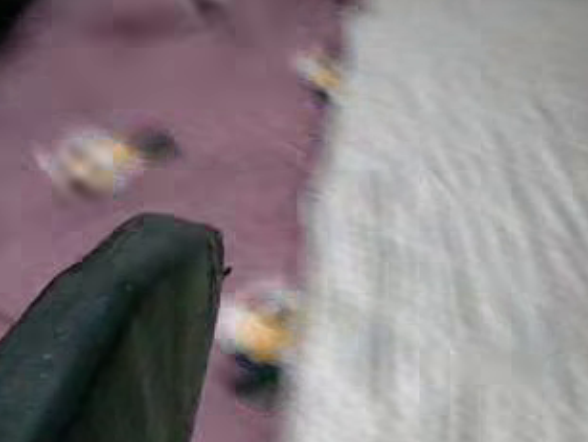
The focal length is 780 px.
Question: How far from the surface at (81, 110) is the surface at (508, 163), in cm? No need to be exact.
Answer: I get 48 centimeters.

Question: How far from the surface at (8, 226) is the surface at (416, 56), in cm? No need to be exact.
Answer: I get 53 centimeters.

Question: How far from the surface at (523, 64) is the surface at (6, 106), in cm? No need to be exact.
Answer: I get 61 centimeters.

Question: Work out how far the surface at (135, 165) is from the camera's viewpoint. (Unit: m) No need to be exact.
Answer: Looks like 0.83 meters.

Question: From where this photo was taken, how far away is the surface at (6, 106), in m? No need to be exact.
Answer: It's 0.93 meters away.

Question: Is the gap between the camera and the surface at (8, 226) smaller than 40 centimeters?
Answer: no

